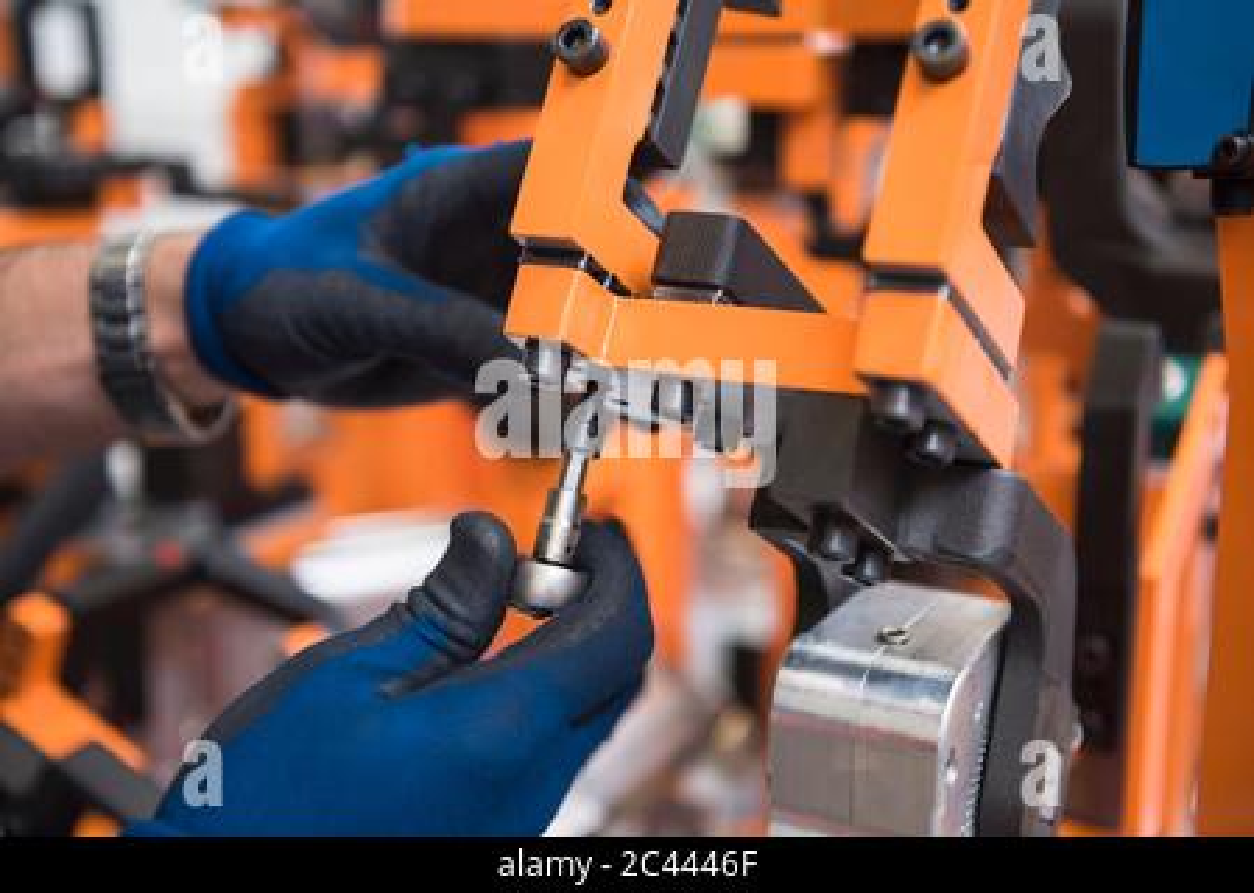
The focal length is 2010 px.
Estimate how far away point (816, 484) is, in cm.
56.9
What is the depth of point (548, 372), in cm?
59.5
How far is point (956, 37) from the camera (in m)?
0.541
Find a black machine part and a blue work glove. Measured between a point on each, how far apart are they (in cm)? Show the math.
Black machine part: at (934, 534), depth ≈ 58.1 cm
Blue work glove: at (434, 710), depth ≈ 59.8 cm
Difference across the image ≈ 15.6 cm
Depth difference = 59.8 - 58.1 = 1.7 cm
Distance = √(difference across the image² + depth difference²) = √(15.6² + 1.7²) = 15.7 cm
